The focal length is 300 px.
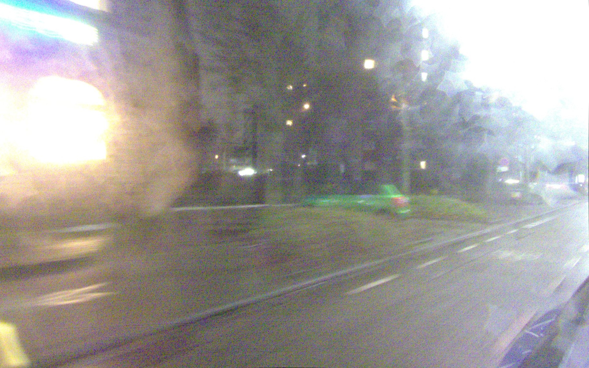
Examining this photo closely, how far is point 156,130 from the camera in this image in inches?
421

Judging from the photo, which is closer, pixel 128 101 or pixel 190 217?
pixel 128 101

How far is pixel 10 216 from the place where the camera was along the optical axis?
5.90 meters

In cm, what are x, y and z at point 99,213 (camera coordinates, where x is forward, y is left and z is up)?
(828, 519, -87)

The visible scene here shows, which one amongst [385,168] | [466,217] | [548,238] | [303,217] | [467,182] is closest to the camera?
[303,217]

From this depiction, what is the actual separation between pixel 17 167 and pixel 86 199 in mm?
1843

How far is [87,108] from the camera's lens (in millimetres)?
8563

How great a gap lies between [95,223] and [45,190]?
2.24 metres

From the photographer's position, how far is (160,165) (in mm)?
11495

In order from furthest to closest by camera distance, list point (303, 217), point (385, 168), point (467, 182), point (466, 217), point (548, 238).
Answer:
point (385, 168) > point (467, 182) > point (466, 217) > point (548, 238) > point (303, 217)

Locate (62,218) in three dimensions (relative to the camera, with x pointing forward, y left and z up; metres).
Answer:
(6.41, 4.80, -0.77)

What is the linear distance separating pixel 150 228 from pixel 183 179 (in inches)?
494

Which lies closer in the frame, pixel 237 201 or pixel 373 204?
pixel 373 204

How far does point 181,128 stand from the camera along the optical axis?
18261 millimetres

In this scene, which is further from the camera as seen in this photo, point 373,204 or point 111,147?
point 373,204

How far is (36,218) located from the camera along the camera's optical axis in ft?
23.5

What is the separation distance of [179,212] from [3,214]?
5.25m

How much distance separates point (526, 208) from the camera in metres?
17.0

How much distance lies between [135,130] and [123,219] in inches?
110

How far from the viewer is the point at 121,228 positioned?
689 centimetres

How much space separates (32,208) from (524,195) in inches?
976

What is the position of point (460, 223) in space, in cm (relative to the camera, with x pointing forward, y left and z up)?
(1073, -600, -145)

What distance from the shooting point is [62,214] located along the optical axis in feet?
20.9
